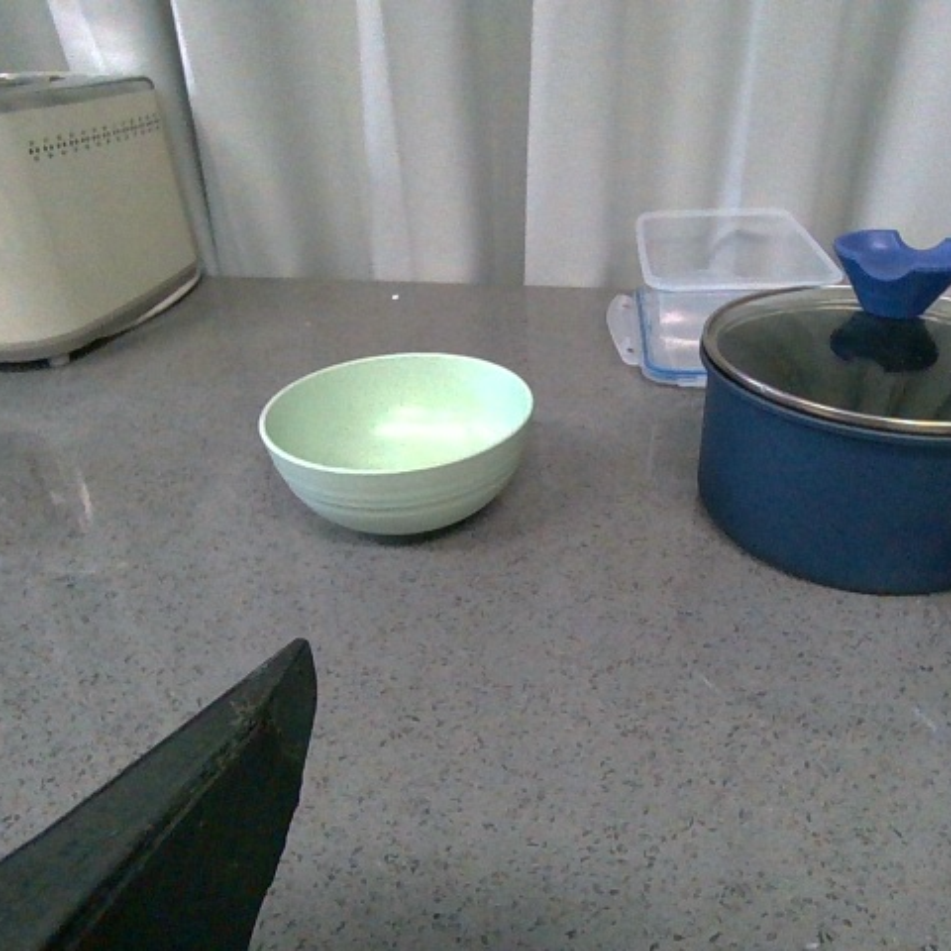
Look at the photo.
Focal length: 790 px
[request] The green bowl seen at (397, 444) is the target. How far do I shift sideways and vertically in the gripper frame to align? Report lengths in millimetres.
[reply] 101 mm to the left / 133 mm down.
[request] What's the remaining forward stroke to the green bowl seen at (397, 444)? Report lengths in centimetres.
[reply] About 32.0 cm.
